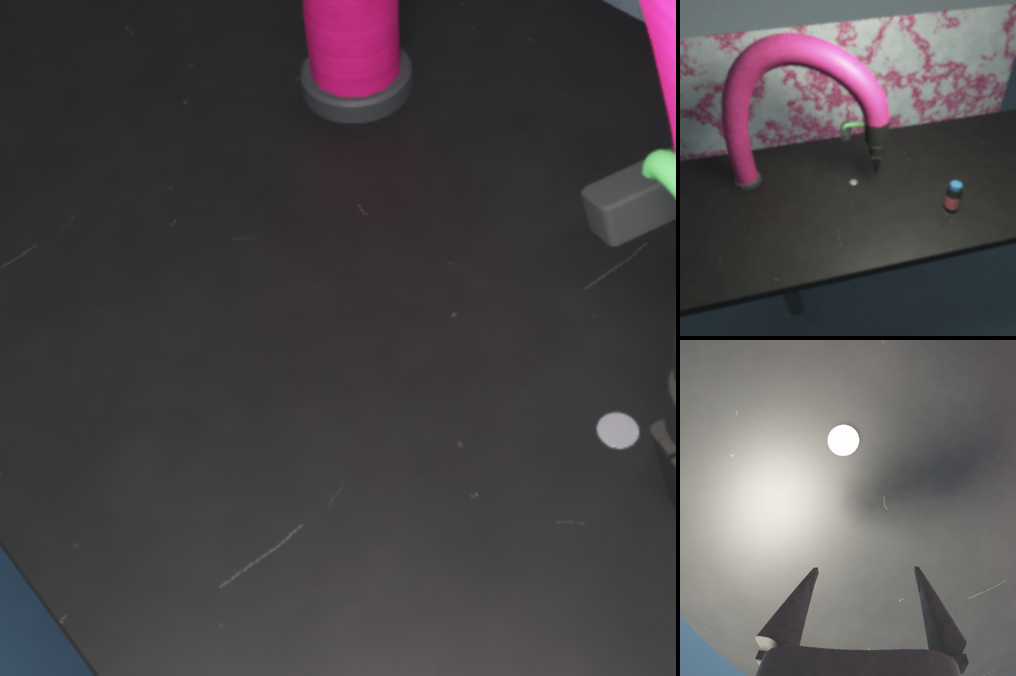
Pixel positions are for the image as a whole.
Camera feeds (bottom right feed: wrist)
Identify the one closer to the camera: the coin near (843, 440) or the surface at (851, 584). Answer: That's the coin near (843, 440).
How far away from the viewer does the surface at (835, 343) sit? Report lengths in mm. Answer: Depth: 147 mm.
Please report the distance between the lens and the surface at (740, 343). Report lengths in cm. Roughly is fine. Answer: I'd say 14 cm.
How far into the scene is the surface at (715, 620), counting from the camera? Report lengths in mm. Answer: 250 mm.
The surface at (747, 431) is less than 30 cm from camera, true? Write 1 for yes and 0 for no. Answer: 1
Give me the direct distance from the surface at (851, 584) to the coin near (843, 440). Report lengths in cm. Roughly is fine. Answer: Just about 14 cm.
